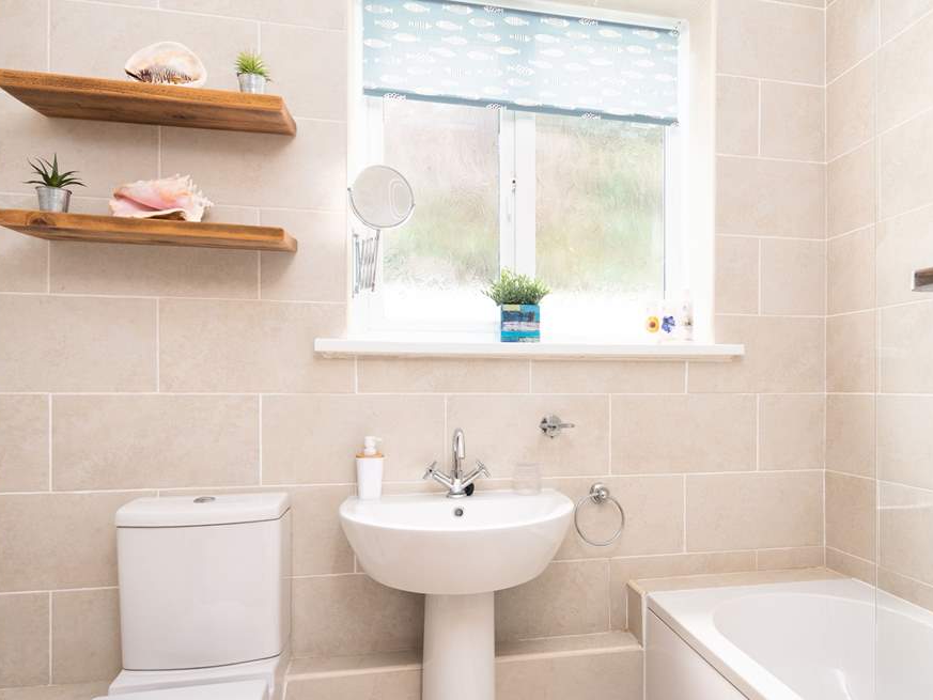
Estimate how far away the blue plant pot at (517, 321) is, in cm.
188.2
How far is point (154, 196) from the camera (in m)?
1.529
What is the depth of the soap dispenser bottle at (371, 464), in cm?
169.3
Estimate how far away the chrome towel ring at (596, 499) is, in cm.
188.1
